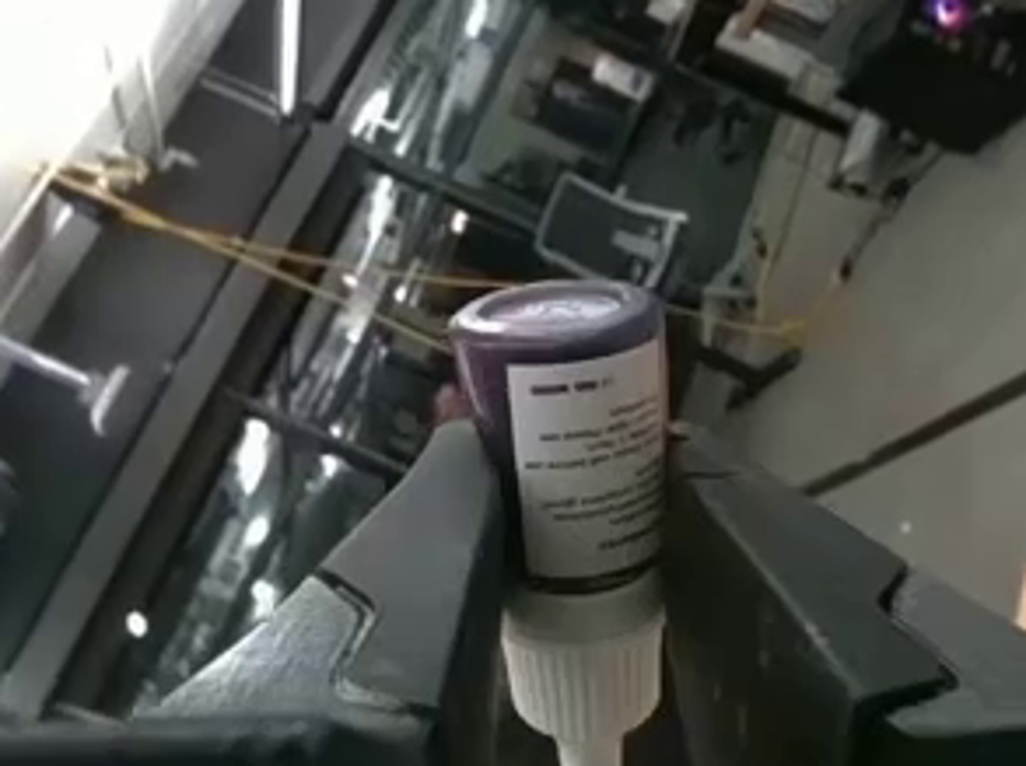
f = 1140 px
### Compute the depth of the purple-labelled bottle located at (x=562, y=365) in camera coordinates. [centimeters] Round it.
Looks like 9 centimeters.

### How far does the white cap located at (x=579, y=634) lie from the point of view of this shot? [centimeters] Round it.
Close to 10 centimeters.

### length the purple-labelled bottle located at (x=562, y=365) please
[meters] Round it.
It's 0.03 meters long.

